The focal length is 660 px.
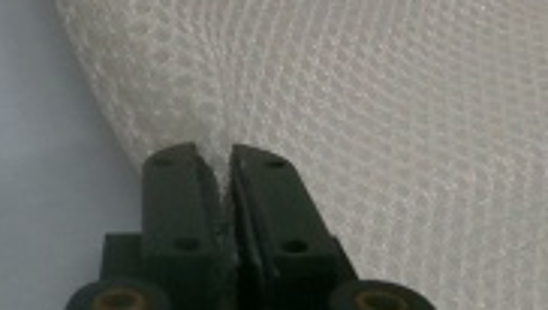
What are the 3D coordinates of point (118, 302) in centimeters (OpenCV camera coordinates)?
(-1.7, 1.6, 6.8)

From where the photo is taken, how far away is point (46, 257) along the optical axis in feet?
0.37

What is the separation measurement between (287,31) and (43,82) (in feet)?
0.20

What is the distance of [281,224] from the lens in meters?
0.08

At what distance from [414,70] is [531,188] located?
0.04 m

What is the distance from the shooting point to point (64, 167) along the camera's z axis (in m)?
0.12

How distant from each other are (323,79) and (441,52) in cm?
3.8

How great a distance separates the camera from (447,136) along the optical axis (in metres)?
0.16

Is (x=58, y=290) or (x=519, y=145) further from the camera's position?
(x=519, y=145)

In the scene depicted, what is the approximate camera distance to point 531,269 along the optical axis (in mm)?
148

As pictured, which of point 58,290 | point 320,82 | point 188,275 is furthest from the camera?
point 320,82

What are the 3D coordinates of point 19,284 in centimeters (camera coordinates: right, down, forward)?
(-4.5, 2.3, 11.0)

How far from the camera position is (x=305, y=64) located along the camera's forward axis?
156 millimetres

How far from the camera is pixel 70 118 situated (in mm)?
118

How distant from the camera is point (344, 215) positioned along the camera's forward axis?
132mm

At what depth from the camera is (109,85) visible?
11.1cm

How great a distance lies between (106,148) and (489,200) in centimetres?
8.4

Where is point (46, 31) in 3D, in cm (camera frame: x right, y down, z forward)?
(-4.6, -2.5, 12.7)

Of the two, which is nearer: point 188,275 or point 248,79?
point 188,275

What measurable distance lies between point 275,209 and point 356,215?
51 millimetres

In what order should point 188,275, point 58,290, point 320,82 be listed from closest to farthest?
point 188,275 → point 58,290 → point 320,82

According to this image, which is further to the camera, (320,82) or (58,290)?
(320,82)

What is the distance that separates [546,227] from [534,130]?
0.03 m
